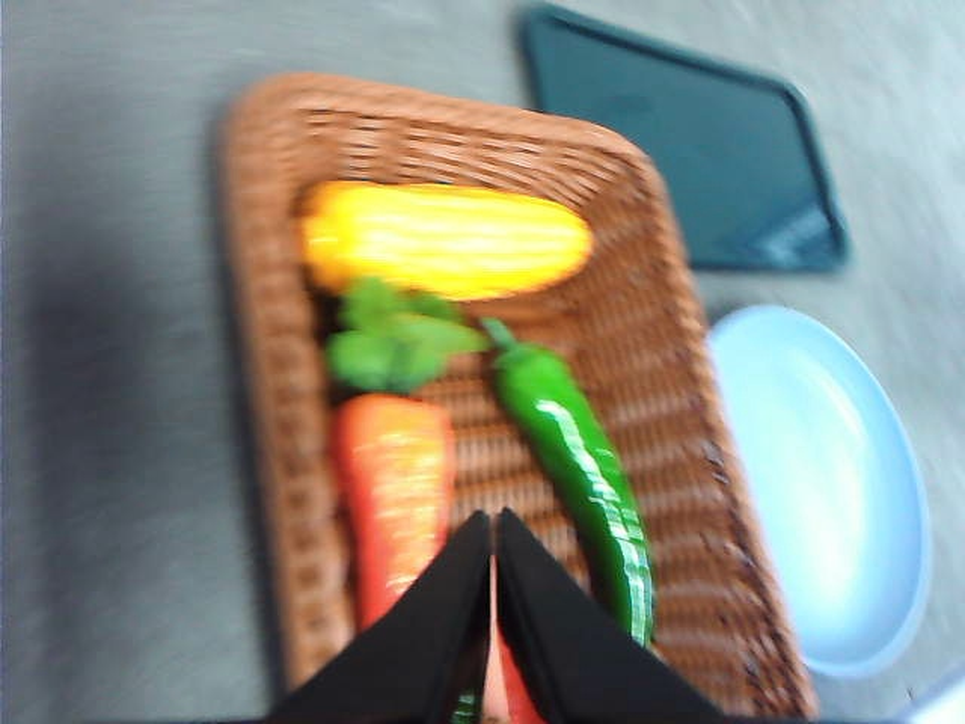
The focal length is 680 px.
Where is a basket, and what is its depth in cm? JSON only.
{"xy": [624, 320], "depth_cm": 32.7}
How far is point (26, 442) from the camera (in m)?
0.222
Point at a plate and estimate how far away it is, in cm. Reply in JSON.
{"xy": [816, 426], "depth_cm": 43.6}
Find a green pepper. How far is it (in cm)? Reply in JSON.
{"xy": [537, 391], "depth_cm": 28.2}
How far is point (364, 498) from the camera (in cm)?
23.2
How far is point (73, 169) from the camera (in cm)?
25.5
